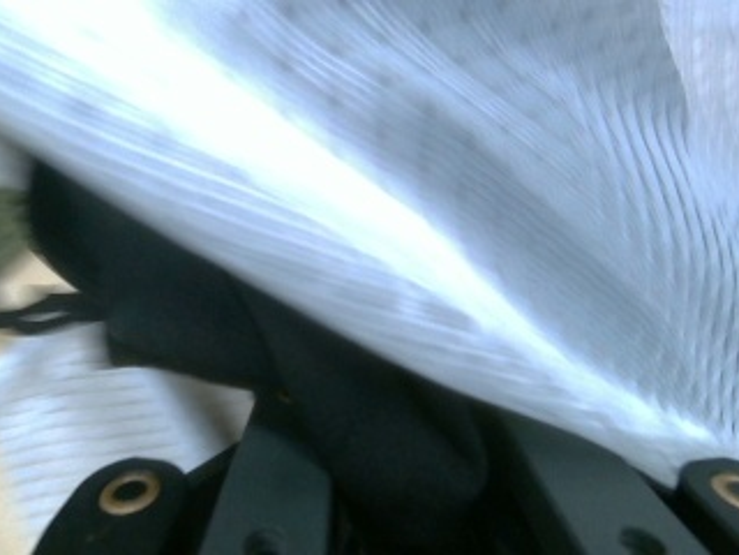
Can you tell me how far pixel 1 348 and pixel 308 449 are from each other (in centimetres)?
21.5

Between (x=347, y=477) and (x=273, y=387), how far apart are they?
0.059 ft

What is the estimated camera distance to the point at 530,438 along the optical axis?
0.064m

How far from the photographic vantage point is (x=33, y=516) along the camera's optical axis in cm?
17.4

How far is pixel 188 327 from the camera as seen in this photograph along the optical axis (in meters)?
0.071

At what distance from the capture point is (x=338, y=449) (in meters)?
0.063

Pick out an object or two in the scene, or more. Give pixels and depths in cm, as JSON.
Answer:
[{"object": "black garment", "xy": [192, 313], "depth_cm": 7.1}]

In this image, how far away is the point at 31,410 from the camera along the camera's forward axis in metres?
0.195

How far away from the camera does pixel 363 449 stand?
6.3cm

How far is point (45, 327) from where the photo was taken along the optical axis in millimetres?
217

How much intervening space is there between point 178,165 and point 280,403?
0.118 ft

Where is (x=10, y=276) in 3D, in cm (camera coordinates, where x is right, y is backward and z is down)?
(-17.5, -23.1, -0.1)

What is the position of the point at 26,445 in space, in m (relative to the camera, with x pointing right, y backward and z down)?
(-0.135, -0.187, 0.066)

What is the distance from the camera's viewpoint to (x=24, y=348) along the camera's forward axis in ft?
0.692

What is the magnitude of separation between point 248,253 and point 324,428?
2.4cm
